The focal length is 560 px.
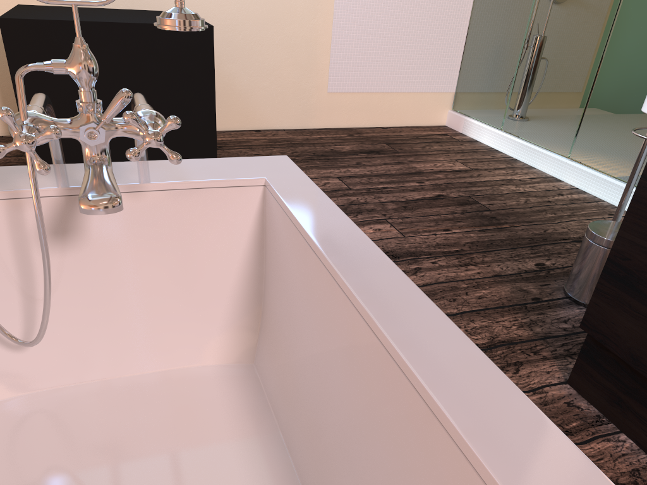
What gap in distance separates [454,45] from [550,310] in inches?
113

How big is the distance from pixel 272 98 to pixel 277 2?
62 centimetres

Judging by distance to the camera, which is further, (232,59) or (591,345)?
(232,59)

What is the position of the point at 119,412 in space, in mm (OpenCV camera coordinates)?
(-372, 269, 1020)

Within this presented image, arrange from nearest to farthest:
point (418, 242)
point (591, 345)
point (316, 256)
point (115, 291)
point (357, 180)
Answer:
point (316, 256), point (115, 291), point (591, 345), point (418, 242), point (357, 180)

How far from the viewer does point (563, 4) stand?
3.32 metres

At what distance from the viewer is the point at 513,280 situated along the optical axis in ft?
7.24

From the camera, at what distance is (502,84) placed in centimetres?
388

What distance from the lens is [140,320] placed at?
3.59 ft

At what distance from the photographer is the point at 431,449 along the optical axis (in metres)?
0.56

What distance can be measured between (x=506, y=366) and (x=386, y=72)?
3.00 m

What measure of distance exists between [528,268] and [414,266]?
48 centimetres

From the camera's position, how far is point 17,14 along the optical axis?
2454mm

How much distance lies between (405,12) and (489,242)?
2250 millimetres

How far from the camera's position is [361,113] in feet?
13.9

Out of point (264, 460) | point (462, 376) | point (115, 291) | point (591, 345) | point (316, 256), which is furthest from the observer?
point (591, 345)

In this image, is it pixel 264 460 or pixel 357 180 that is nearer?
pixel 264 460

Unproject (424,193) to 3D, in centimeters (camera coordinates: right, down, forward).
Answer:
(55, -39, 304)

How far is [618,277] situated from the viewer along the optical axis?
1397 millimetres

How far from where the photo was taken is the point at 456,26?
416cm

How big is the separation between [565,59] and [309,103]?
67.5 inches

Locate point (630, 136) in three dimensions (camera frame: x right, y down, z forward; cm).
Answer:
(162, -68, 296)

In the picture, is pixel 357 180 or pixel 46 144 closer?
pixel 46 144
